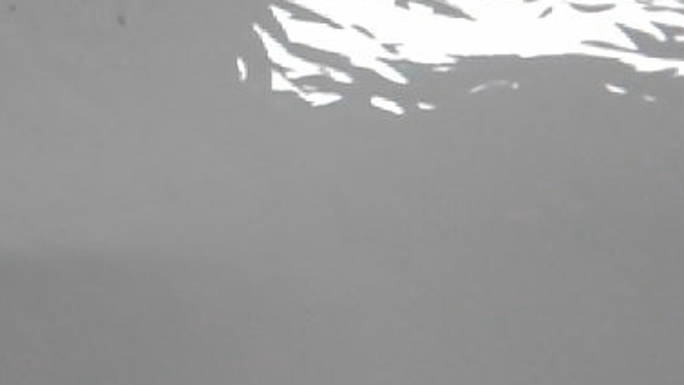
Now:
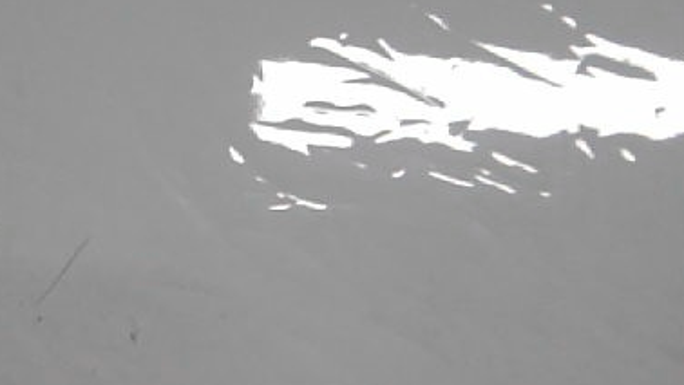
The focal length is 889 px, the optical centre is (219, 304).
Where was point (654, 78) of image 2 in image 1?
out of view
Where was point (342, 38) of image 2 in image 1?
out of view
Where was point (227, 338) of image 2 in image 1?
[228, 11]
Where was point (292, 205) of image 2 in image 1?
out of view
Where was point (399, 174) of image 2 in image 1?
out of view
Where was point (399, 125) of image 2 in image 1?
out of view
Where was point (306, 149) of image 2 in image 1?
out of view
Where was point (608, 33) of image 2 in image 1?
out of view
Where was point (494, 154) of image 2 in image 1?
out of view
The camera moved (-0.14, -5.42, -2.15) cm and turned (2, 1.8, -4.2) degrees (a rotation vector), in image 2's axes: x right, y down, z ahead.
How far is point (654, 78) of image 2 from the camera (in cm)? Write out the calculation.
In image 1: out of view, so can't triangulate
Estimated depth ~ 19.2 cm
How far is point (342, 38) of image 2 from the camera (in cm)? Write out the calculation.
In image 1: out of view, so can't triangulate
Estimated depth ~ 19.2 cm
